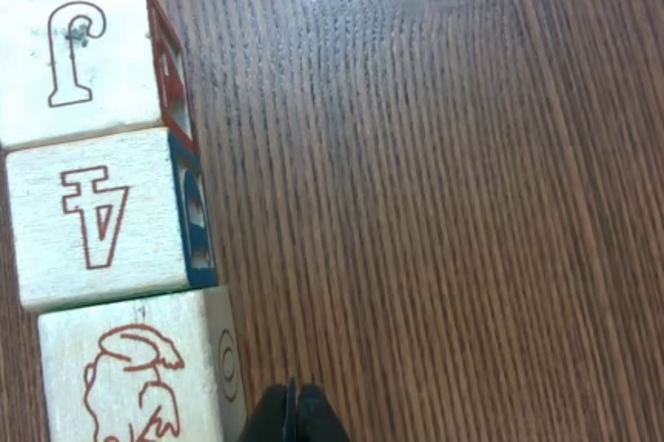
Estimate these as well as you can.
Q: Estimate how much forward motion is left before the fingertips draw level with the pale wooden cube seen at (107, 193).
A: 0.011 metres
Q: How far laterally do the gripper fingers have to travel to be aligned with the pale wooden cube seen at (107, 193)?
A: left: 0.033 metres
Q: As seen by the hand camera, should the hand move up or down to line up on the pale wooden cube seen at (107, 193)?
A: up
